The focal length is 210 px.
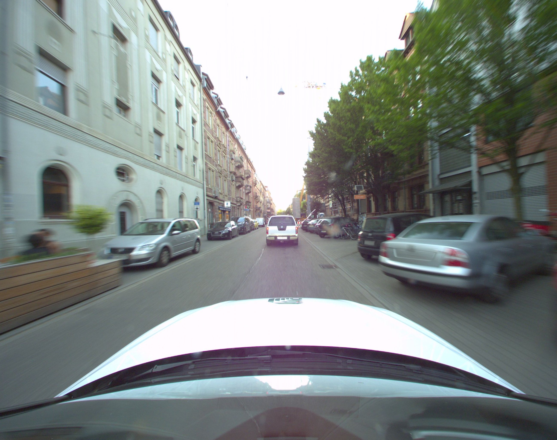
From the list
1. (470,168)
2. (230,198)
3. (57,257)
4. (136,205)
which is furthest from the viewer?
(230,198)

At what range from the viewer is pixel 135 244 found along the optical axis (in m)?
6.26

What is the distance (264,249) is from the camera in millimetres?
10442

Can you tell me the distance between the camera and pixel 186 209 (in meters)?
17.5

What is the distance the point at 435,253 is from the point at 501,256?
1225 mm

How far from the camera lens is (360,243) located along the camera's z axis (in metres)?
7.21

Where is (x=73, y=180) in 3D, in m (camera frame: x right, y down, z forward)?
(-8.22, -1.48, 8.19)

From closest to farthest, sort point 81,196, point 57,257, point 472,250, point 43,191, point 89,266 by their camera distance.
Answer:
point 472,250
point 57,257
point 89,266
point 43,191
point 81,196

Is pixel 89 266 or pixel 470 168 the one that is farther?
pixel 470 168

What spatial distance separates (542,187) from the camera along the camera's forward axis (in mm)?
9762

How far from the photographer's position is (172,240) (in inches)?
295

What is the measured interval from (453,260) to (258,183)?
71.1 m

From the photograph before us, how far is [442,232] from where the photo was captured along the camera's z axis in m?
3.89

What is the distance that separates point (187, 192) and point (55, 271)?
14.9 meters

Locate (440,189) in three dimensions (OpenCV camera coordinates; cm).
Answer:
(1050, -190, 1388)

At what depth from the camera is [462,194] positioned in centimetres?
1619

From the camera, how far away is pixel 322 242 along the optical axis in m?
13.0

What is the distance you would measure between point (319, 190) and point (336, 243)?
39.1ft

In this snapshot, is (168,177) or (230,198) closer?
(168,177)

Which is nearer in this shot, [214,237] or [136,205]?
[136,205]

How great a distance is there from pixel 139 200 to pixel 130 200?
60 cm

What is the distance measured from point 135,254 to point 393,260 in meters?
6.88

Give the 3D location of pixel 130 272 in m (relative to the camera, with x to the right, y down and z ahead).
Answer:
(-4.41, 1.56, 6.08)
